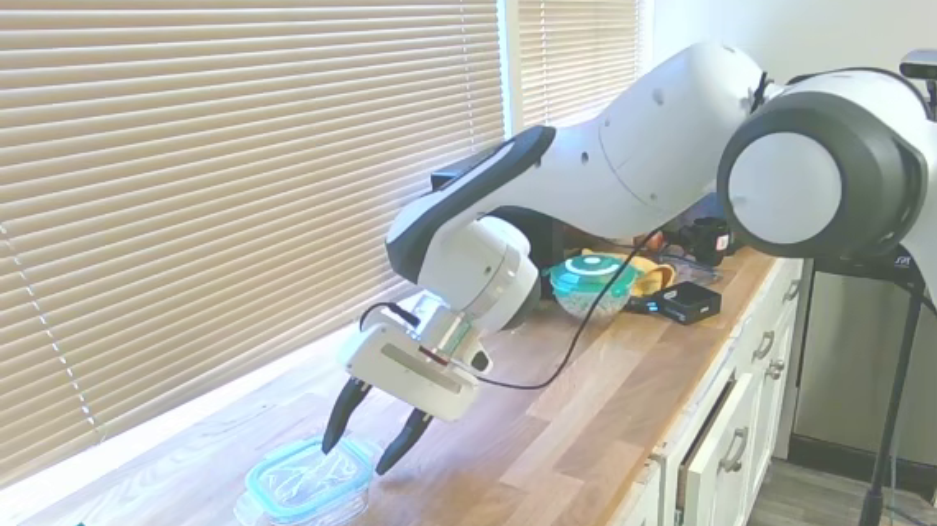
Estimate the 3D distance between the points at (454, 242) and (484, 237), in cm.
4.0
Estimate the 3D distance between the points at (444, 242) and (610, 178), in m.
0.204
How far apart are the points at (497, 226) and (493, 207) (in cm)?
17.6
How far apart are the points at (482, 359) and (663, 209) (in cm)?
37.2
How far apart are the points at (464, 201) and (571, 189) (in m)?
0.113
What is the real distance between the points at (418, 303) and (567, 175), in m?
0.316
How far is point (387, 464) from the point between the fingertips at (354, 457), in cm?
4.4
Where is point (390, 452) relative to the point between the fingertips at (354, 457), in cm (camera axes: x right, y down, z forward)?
4.0, -0.2, 2.6
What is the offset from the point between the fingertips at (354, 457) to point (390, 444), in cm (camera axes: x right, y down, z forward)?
3.8, -1.1, 3.3
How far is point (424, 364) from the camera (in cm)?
80.9
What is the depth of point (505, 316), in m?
0.712
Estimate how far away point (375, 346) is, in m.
0.754
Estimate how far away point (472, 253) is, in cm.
68.4
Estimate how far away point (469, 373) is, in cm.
84.3
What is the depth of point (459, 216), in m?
0.630
